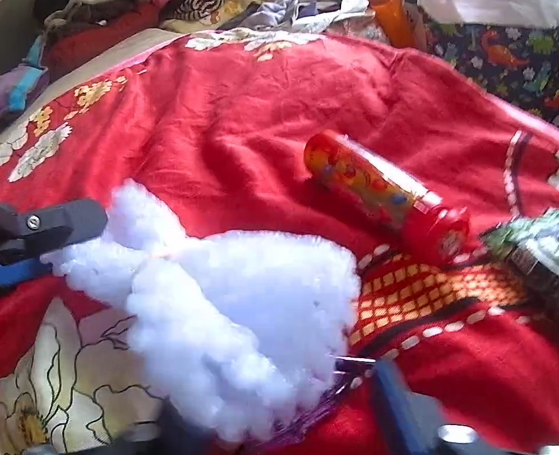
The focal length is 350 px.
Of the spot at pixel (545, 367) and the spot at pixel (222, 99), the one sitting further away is the spot at pixel (222, 99).
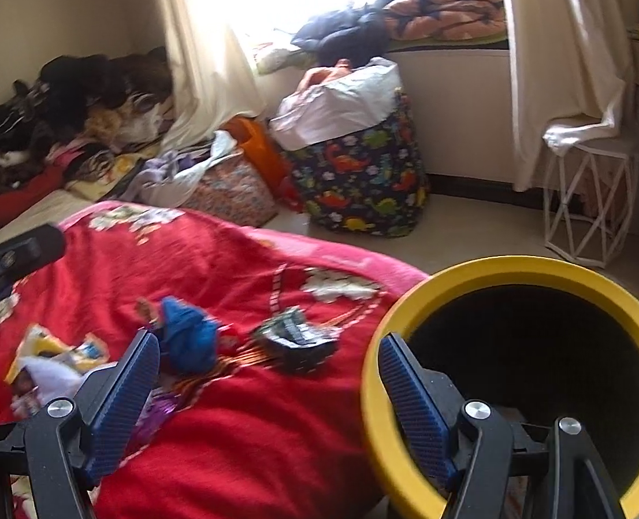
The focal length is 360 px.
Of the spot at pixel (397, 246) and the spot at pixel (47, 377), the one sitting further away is the spot at pixel (397, 246).
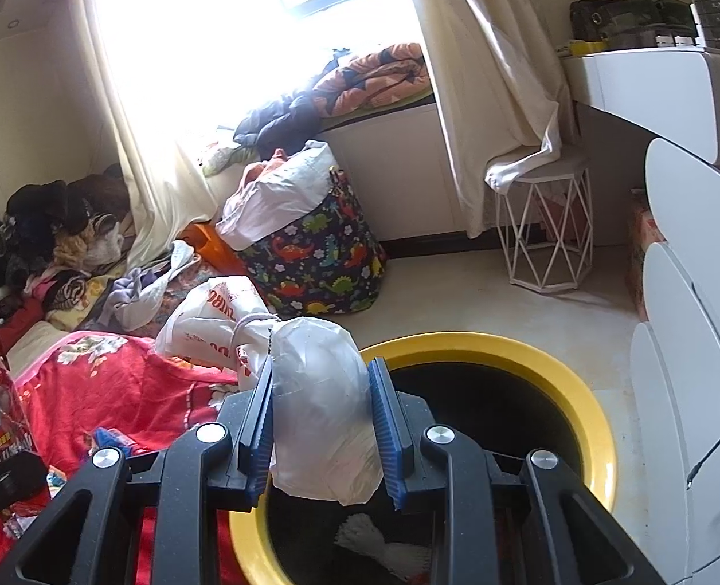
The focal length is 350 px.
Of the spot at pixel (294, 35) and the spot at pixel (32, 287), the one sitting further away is the spot at pixel (294, 35).
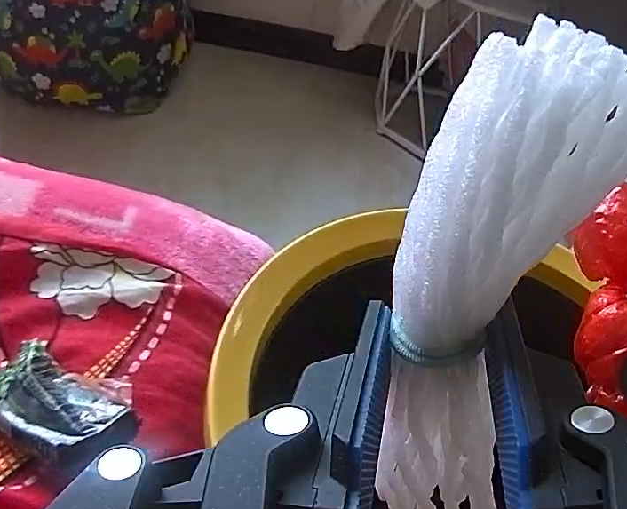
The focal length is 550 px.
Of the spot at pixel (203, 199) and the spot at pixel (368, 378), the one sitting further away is the spot at pixel (203, 199).
